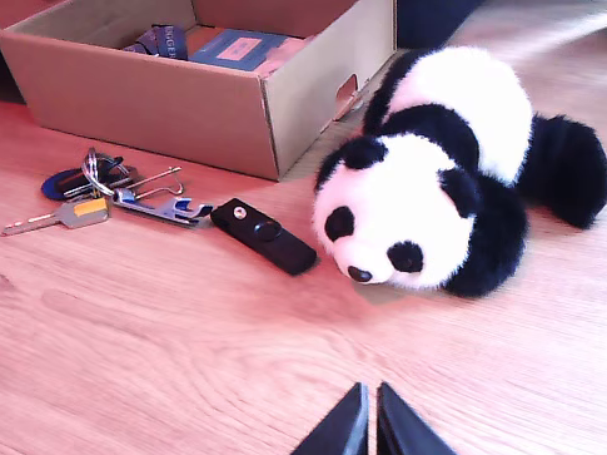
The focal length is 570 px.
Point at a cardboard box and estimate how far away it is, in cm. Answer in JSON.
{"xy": [244, 122], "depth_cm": 33.5}
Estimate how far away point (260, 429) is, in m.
0.235
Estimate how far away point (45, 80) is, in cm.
38.1
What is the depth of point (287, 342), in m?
0.267
